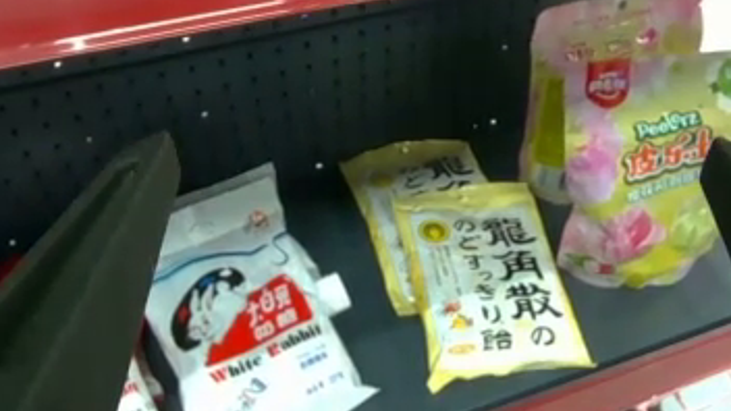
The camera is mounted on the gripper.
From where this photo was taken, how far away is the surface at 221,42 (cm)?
56.7 centimetres from the camera.
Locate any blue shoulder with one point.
No blue shoulder in view, so I can't say.
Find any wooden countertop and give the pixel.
I can't see the wooden countertop here.
